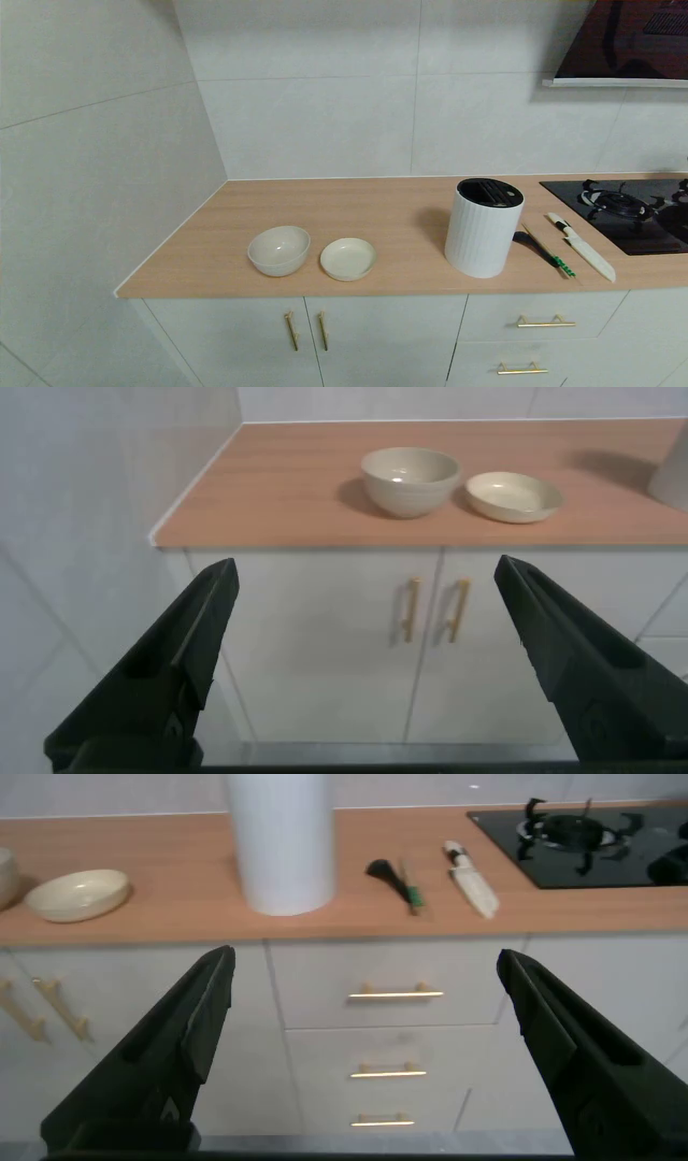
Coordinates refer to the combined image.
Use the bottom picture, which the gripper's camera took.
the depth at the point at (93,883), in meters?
About 0.558 m.
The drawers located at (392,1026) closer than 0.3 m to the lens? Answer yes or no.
no
